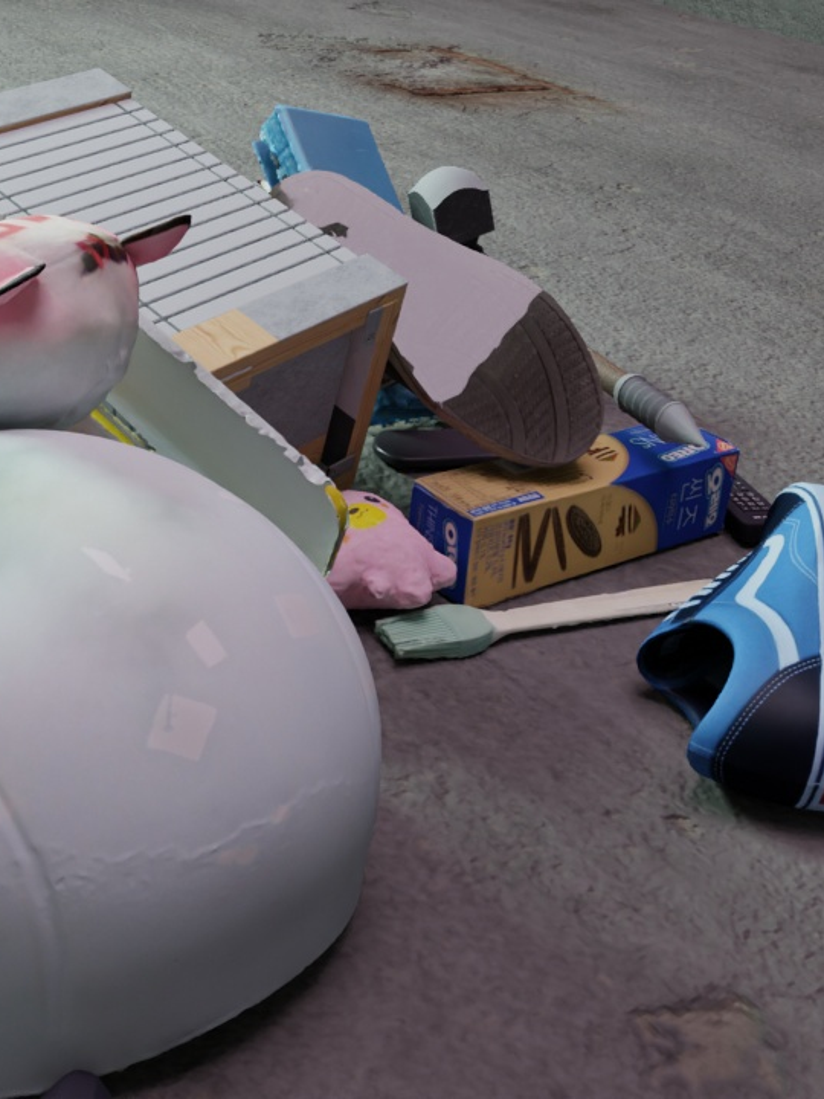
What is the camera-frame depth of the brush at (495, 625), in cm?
73.7
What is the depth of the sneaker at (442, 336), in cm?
81.8
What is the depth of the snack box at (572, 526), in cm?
79.5
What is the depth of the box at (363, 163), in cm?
95.7
